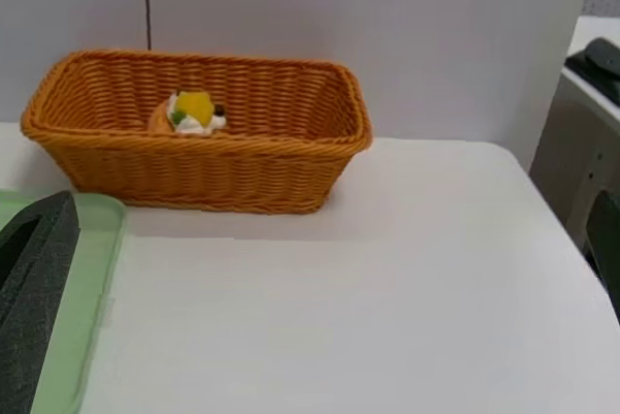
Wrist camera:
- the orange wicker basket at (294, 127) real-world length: 28 cm.
